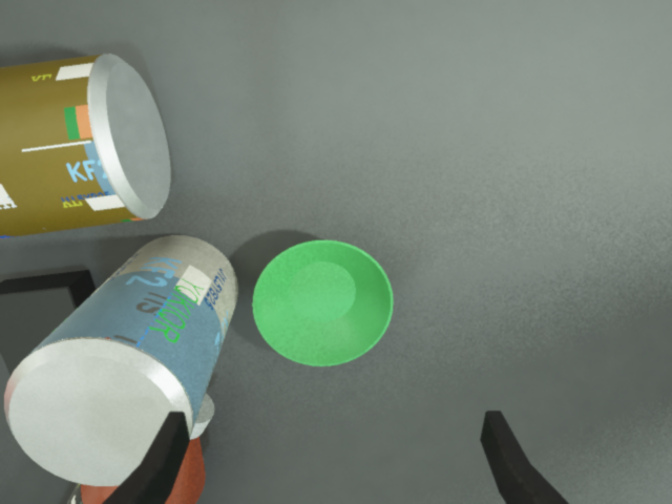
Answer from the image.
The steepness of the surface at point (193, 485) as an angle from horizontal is 71 deg.
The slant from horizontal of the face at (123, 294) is 90 deg.
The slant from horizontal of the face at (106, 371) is 0 deg.
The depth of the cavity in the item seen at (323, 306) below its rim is 1.9 centimetres.
